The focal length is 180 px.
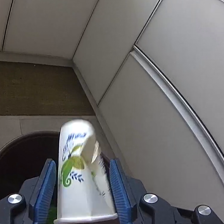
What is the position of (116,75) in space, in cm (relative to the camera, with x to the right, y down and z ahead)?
(1.9, -14.5, 71.1)

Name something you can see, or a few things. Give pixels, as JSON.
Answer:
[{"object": "crushed paper cup", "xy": [79, 175]}]

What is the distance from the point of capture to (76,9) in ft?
2.629

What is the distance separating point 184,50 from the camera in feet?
1.549

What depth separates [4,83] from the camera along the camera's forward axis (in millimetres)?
747

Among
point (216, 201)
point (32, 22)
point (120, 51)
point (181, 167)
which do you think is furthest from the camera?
point (32, 22)

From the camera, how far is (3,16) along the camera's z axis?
646 mm

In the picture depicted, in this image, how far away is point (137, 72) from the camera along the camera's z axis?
2.034 feet

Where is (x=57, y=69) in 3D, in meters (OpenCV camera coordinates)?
(-0.313, -0.254, 1.018)

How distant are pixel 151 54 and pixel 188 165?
35.7cm

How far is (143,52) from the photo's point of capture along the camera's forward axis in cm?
59.8

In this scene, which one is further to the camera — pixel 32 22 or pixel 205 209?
pixel 32 22

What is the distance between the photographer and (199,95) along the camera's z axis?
0.439 m

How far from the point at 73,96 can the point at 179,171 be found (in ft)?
2.123

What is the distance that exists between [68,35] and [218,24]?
74.7 centimetres

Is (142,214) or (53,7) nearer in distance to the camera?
(142,214)

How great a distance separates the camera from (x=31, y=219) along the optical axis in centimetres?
6.2

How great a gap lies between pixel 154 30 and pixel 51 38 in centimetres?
56.0
